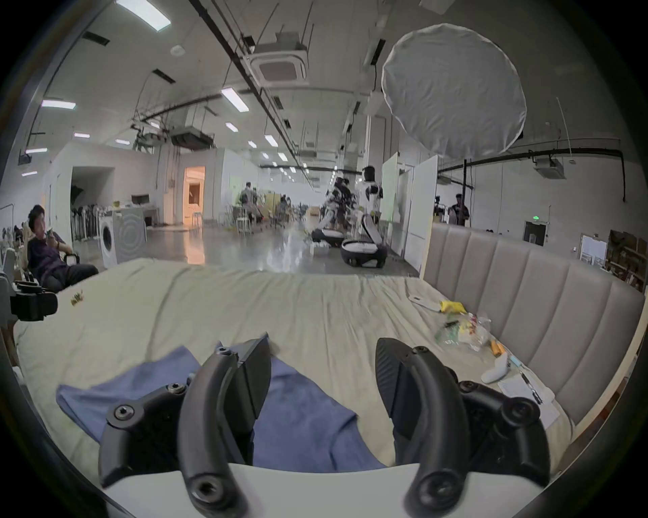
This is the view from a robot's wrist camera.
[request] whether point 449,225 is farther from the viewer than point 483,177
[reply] no
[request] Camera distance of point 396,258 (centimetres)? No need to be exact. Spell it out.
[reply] three hundred fifty centimetres
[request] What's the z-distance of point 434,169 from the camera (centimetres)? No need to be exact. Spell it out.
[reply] two hundred nineteen centimetres
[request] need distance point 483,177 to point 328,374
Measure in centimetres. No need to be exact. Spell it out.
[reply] seven hundred seventy-one centimetres
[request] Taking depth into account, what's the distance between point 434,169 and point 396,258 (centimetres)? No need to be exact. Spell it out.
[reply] one hundred eighty centimetres
